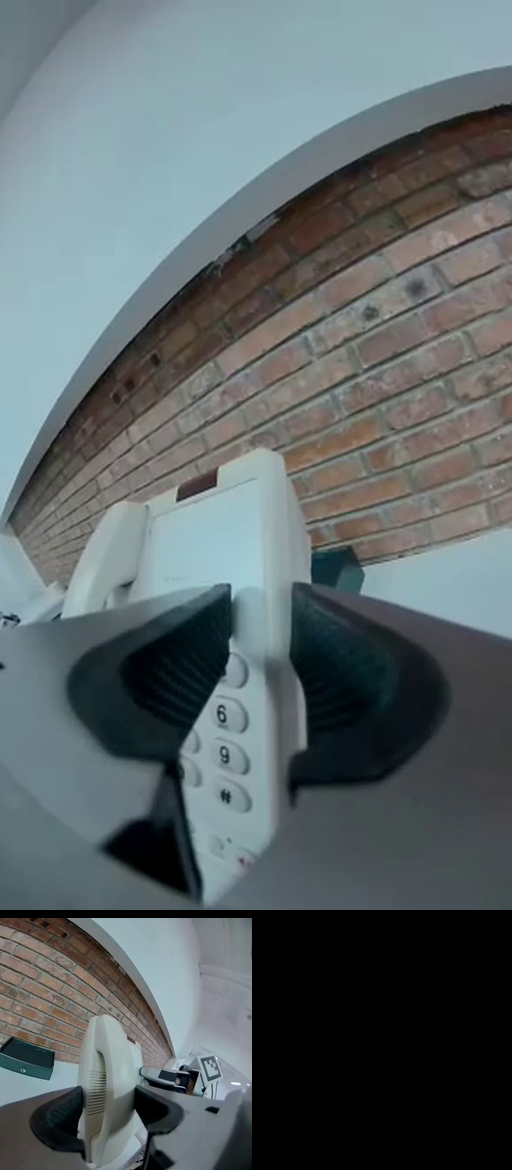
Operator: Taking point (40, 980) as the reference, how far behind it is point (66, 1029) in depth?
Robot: 18.9 centimeters
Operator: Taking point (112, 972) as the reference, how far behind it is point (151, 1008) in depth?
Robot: 31.0 centimeters
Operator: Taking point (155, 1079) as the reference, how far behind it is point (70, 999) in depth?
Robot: 17.3 centimeters
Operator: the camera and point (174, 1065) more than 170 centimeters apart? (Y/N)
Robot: Y
